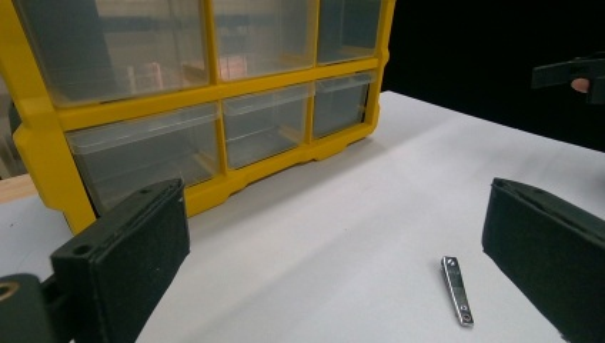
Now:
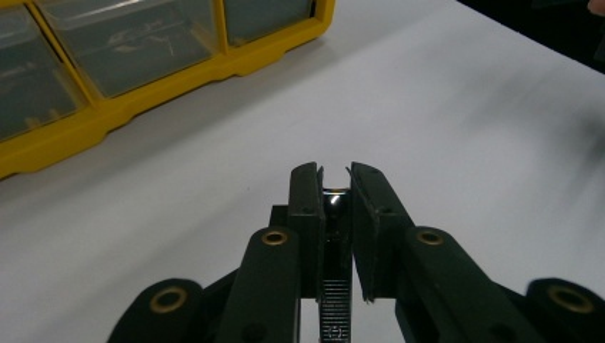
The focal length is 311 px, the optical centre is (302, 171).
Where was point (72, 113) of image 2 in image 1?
[209, 178]
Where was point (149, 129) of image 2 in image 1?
[257, 194]
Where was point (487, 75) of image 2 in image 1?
[506, 154]
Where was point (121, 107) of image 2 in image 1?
[242, 176]
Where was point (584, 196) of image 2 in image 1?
out of view
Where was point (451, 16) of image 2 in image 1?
[462, 122]
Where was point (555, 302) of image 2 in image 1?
on the gripper
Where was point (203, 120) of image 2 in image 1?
[297, 188]
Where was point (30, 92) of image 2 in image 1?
[194, 159]
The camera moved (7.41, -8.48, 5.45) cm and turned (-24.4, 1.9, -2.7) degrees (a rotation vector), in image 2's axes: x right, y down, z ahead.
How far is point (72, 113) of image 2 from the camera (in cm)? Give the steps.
Same point in image 1: (209, 178)
Lens distortion: small
Corrected for the turn = (209, 178) rotated by (24.4, -1.9, 2.7) degrees = (192, 32)
Disparity in x = 192 - 72 = 120 px
Pixels from centre = 192 - 302 = -110 px
Depth = (focal length · move right - pixels from centre · move ahead) / disparity = (311 · 7.41 - (-110) · 5.45) / 120 = (2304.51 - (-599.5)) / 120 = 2904.01 / 120 = 24.2 cm
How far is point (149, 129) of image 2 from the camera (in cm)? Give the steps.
Same point in image 1: (257, 194)
Lens distortion: small
Corrected for the turn = (257, 194) rotated by (24.4, -1.9, 2.7) degrees = (245, 54)
Disparity in x = 245 - 149 = 96 px
Pixels from centre = 245 - 302 = -57 px
Depth = (focal length · move right - pixels from centre · move ahead) / disparity = (311 · 7.41 - (-57) · 5.45) / 96 = (2304.51 - (-310.65)) / 96 = 2615.16 / 96 = 27.2 cm
